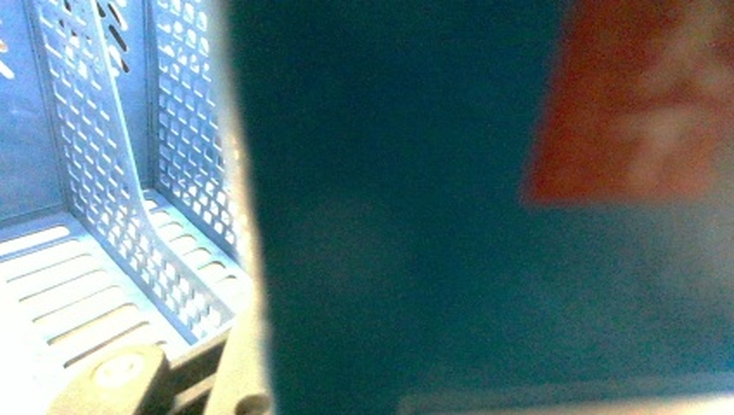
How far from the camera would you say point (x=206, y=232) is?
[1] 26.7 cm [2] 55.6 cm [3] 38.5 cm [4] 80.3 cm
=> 3
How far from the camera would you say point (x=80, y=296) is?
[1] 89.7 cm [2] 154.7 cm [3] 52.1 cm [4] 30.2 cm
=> 4
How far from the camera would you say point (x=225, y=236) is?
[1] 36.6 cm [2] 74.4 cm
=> 1
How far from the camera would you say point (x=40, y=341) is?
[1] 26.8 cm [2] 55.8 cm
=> 1
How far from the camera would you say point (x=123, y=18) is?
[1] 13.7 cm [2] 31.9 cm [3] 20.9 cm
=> 2
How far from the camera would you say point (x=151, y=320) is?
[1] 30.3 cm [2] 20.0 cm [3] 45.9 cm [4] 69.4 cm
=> 1
